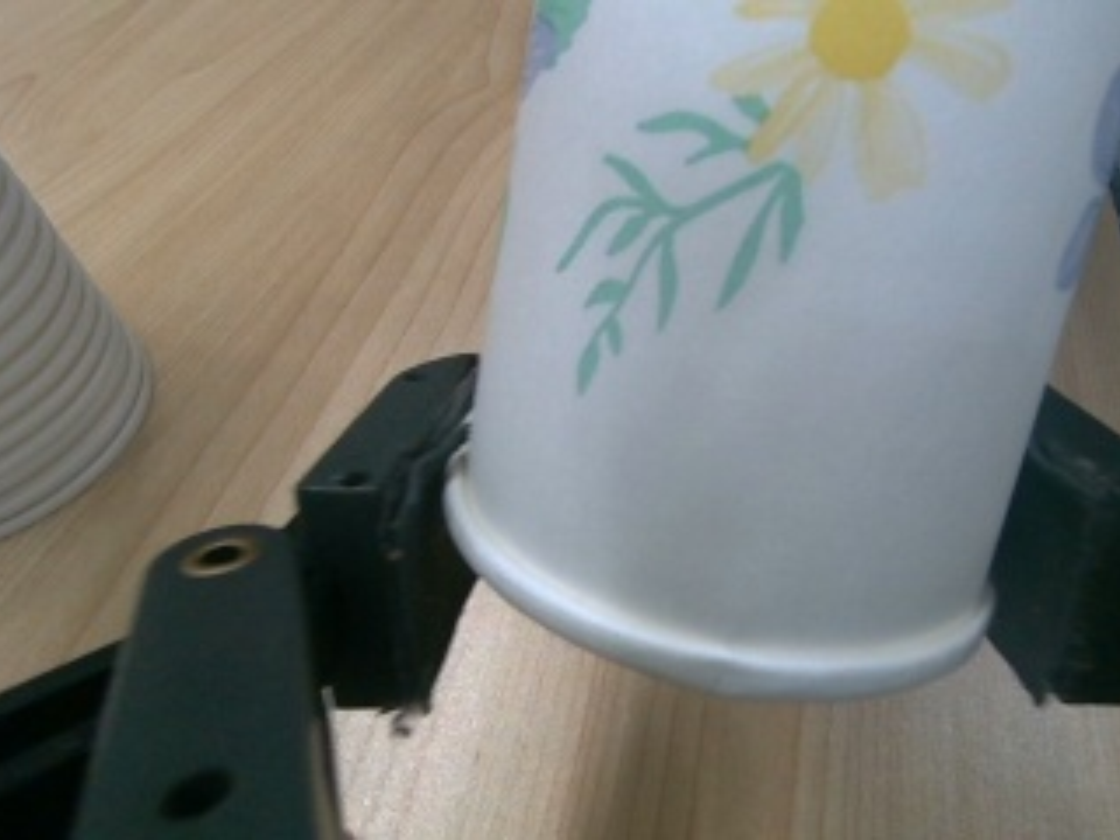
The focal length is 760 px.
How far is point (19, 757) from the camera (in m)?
0.062
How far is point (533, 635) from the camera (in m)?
0.153
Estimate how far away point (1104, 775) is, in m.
0.140
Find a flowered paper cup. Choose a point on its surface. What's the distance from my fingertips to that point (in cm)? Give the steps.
Where the fingertips would meet: at (729, 433), depth ~ 11.2 cm
Flowered paper cup: at (761, 334), depth ~ 6.1 cm
Forward = object depth - fingertip depth = 6.1 - 11.2 = -5.1 cm
Right of the fingertips ~ -0.2 cm
Down from the fingertips ~ -0.9 cm
Straight-line distance = sqrt(forward**2 + right**2 + down**2) = sqrt((-5.1)**2 + (-0.2)**2 + (-0.9)**2) = 5.2 cm
